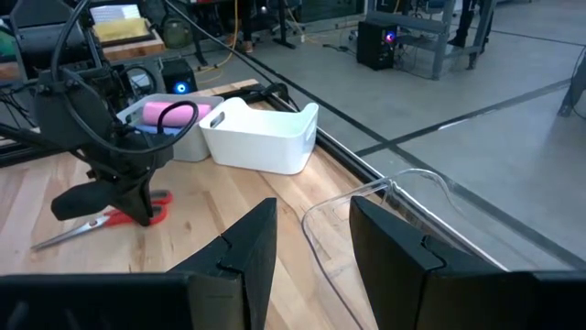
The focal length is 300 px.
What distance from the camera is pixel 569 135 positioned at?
2071 millimetres

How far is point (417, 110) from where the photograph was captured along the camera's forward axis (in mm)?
2526

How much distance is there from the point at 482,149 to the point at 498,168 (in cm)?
20.5

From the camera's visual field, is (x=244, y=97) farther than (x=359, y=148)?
No

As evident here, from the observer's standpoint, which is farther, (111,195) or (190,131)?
(190,131)

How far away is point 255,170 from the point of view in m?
0.545

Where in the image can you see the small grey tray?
[188, 142]

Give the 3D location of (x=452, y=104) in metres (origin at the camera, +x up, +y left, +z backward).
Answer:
(0.520, -1.395, -2.575)

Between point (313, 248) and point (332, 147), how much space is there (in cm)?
23.5

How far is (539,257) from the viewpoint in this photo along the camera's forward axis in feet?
4.318

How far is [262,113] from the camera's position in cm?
62.1

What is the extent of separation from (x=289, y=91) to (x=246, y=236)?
310.5cm

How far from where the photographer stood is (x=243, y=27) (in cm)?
451.7

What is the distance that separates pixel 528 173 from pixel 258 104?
180.9 cm

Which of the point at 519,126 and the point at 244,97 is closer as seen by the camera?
the point at 244,97

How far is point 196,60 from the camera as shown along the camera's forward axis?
13.984ft

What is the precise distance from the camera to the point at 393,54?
3.310 metres

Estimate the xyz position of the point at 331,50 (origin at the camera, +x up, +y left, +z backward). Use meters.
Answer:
(1.582, -0.562, -4.178)
